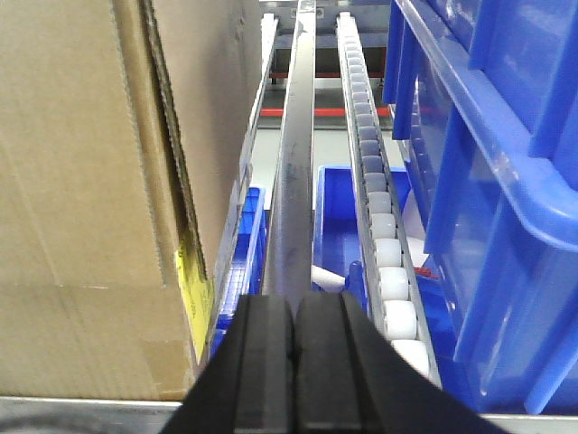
between the metal divider rail at (293,173) and the box at (82,181) which is further from camera
Answer in a sentence.
=> Between the metal divider rail at (293,173) and the box at (82,181), the greater distance from the camera belongs to the metal divider rail.
Compute the depth of point (120,232) in camera coordinates. I need it in mm. Answer in a sentence.
=> The scene depth at point (120,232) is 180 mm.
Would you say point (273,400) lies more than 31 mm from where the camera is?
=> yep
Compute the depth of point (275,339) in camera coordinates. I need it in mm. Answer in a sentence.
=> The distance between the lens and point (275,339) is 90 mm.
Give an estimate of the distance between the metal divider rail at (293,173) and the box at (82,181). I need it in mm. Answer in a sentence.
=> A straight line from the metal divider rail at (293,173) to the box at (82,181) would be 338 mm long.
Point (507,162) further away than point (406,90)?
=> nope
